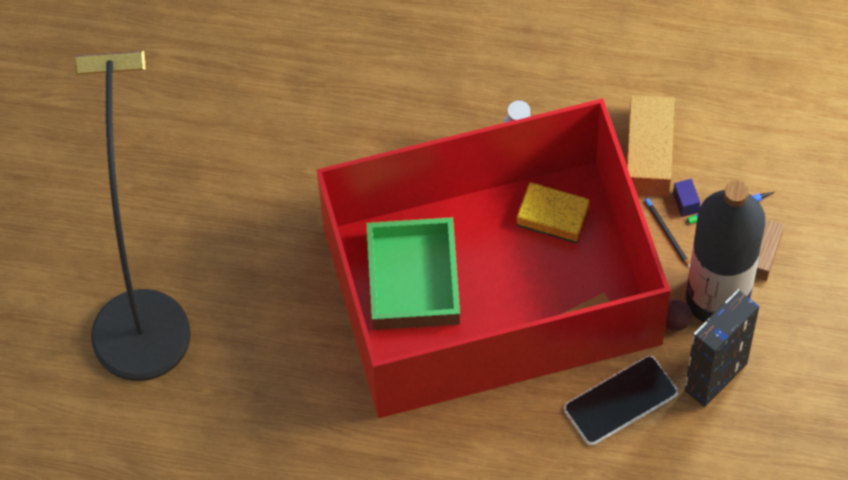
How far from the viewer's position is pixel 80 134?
376.3 cm

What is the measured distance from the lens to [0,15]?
3856mm

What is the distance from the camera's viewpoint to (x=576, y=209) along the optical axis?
3.653 metres

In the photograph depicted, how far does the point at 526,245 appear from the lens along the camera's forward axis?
3664 mm

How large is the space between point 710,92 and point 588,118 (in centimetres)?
25.4

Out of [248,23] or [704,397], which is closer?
[704,397]

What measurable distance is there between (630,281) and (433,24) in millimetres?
498

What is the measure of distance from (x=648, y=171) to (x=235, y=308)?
1.967 feet

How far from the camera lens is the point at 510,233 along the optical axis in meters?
3.673

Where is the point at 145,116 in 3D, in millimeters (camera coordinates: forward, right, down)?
(3774, -397, -176)

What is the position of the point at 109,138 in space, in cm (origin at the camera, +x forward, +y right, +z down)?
(338.5, -40.2, -13.0)

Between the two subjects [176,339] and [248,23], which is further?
[248,23]

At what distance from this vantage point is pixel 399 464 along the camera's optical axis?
352.4cm

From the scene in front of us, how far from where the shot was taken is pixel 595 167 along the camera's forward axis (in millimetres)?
3717

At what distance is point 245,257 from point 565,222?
1.462ft

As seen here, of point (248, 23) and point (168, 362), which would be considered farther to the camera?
point (248, 23)

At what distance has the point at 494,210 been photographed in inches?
145.26
